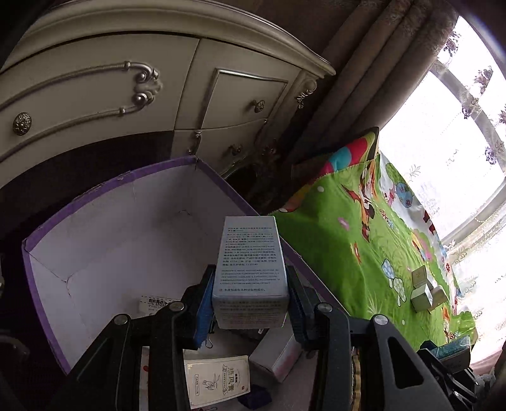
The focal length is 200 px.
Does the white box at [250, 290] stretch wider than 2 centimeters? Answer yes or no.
yes
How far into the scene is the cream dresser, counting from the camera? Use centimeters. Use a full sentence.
From where the picture was taken, the cream dresser is about 20.9 centimeters away.
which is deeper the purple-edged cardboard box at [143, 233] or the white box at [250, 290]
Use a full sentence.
Of the purple-edged cardboard box at [143, 233] and the white box at [250, 290], the one sitting further away is the purple-edged cardboard box.
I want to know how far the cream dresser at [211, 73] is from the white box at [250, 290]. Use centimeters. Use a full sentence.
The direct distance between the cream dresser at [211, 73] and the white box at [250, 290] works out to 26.5 centimeters.
